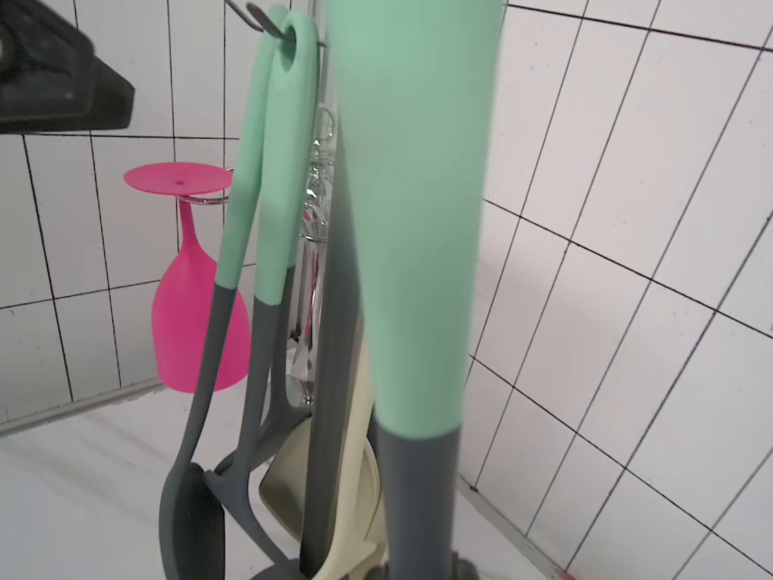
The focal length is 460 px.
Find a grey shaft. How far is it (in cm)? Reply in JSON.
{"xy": [425, 523], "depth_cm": 7.2}
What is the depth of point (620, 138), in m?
0.378
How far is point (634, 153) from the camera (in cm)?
37.3
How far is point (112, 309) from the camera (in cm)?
57.3
